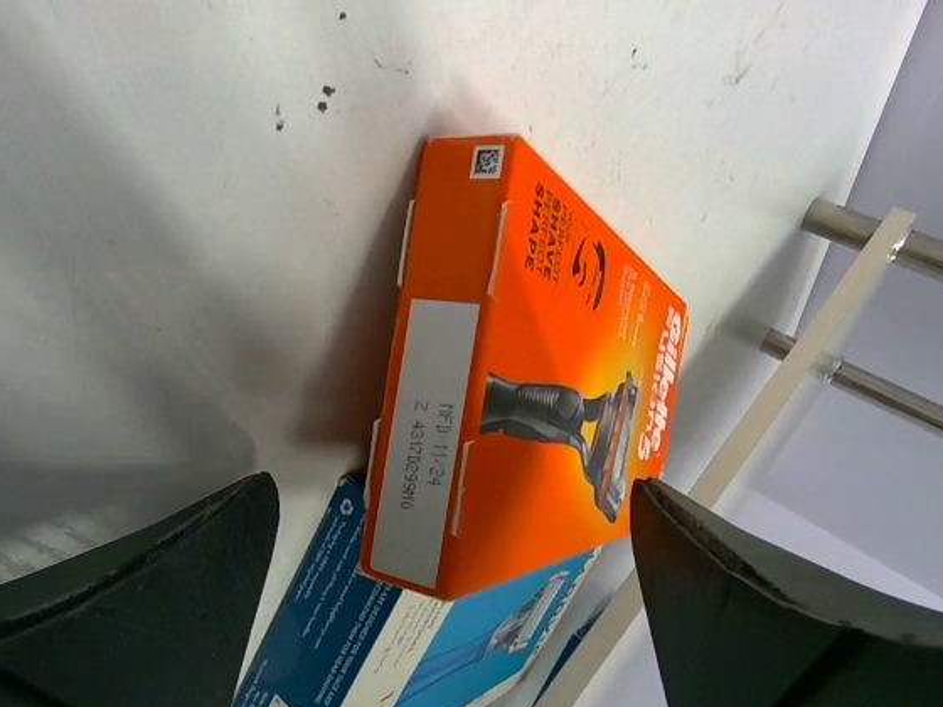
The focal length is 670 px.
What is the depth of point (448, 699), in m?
0.27
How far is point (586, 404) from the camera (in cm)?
19.4
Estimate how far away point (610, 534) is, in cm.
23.5
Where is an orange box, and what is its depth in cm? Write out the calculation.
Pixel: (539, 344)
Opposite edges: (498, 583), (561, 179)
Size in the image = √((561 - 498)² + (583 - 179)²) = 409 px
Actual size ≈ 9.7 cm
Depth = focal length × actual size / size in the image = 670 × 9.7 / 409 = 15.9 cm
